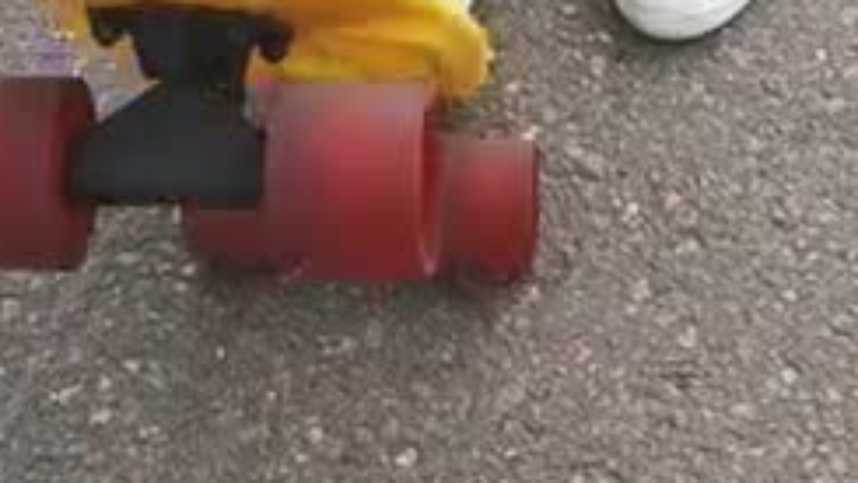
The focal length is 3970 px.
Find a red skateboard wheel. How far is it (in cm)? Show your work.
Pixel: (351, 180)
Opposite edges: (327, 85), (379, 281)
Size in the image = √((379 − 327)² + (281 − 85)²) = 203 px
Real size ≈ 6.6 cm
Distance from the camera = focal length × real size ÷ size in the image = 3970 × 6.6 ÷ 203 = 129.1 cm
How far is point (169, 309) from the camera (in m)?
1.444
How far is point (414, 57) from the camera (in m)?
1.396
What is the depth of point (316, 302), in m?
1.442
